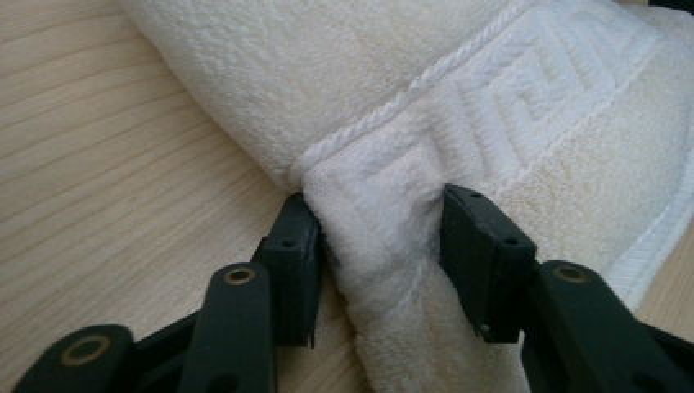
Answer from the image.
Say which is nearer to the lens: the surface at (x=115, y=316) or the surface at (x=527, y=103). -> The surface at (x=115, y=316).
Camera-to-surface at (x=534, y=53) range? I need it in millimetres. -> It's 130 millimetres away.
Along the viewing direction, how far away is the surface at (x=388, y=38)? I need it in millimetres. -> Approximately 111 millimetres.
